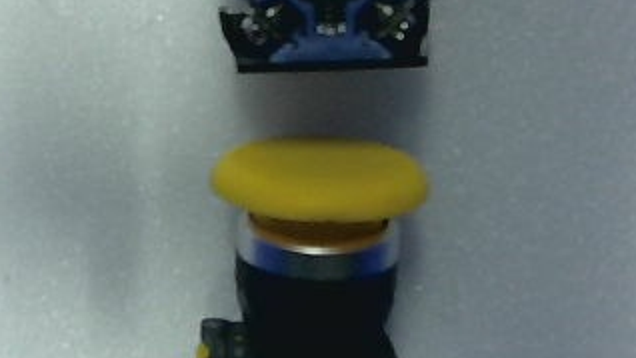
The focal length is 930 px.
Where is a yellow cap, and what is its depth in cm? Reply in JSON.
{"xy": [295, 179], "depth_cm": 16.2}
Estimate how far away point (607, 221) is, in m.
0.189
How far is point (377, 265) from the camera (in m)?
0.160
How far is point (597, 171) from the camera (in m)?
0.188
